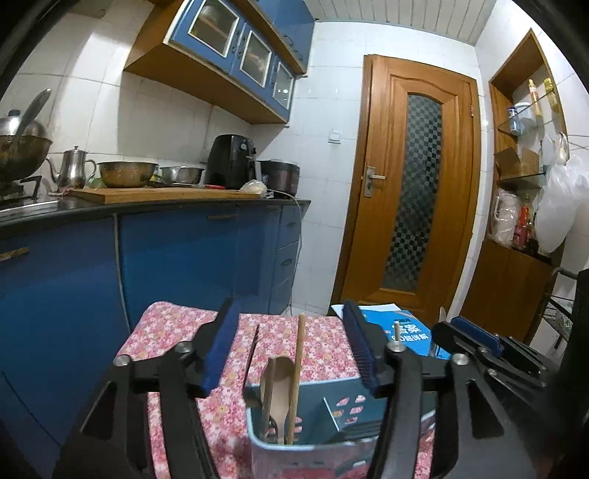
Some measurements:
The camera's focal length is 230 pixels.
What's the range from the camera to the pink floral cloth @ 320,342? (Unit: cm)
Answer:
37 cm
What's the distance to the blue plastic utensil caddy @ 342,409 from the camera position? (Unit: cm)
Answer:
17 cm
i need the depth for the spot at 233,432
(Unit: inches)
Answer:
7 in
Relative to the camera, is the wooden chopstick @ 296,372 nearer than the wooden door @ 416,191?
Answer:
Yes
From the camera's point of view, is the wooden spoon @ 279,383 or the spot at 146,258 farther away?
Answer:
The spot at 146,258
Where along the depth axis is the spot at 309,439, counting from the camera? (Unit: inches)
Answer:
7 in
